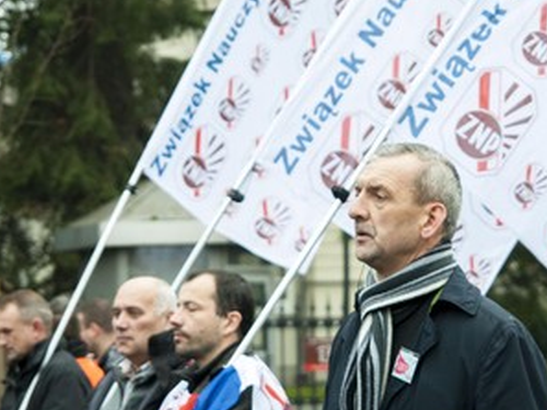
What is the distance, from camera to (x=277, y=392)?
623 centimetres

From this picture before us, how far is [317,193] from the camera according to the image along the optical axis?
9.12 meters

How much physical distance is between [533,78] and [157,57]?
19007 mm

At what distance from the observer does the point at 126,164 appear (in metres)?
24.6

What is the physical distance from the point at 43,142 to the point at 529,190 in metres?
17.6

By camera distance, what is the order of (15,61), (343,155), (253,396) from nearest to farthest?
(253,396)
(343,155)
(15,61)

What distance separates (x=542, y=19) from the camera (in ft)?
22.7

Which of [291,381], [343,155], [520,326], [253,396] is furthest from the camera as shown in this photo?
[291,381]

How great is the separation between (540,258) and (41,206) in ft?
59.1

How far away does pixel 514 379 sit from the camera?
4.85 m

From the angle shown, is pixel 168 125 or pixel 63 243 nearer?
pixel 168 125

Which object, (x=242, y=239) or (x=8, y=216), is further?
(x=8, y=216)

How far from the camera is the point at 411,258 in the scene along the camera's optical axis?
5110mm

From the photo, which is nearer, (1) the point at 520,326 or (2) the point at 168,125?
(1) the point at 520,326

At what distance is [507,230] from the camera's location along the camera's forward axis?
796 centimetres

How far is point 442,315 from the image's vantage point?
4.99 m

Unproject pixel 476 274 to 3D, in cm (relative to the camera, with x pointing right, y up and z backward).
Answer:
(89, -31, -799)

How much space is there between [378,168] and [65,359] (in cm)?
411

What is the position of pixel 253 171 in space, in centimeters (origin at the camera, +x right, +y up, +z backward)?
(-10, 17, -916)

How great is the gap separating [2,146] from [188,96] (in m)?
14.0

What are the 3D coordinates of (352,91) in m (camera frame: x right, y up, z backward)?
(0.37, 0.53, -8.48)

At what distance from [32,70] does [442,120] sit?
53.9 ft

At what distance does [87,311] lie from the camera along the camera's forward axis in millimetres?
9614
